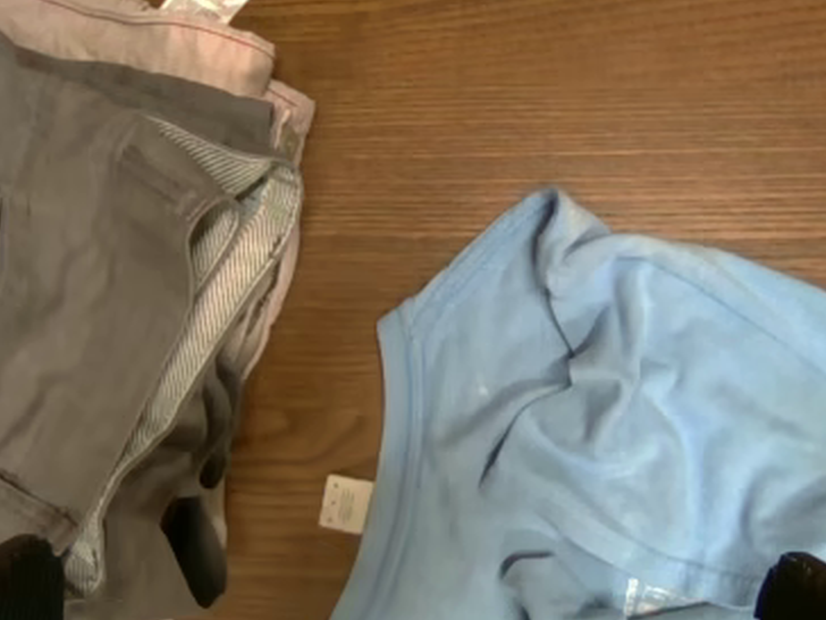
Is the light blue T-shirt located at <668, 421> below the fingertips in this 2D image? No.
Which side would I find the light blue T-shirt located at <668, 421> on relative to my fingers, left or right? Right.
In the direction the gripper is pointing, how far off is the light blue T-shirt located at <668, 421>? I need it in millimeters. 225 mm.
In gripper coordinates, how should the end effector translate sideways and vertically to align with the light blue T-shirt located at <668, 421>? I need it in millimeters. 121 mm to the right and 128 mm down.
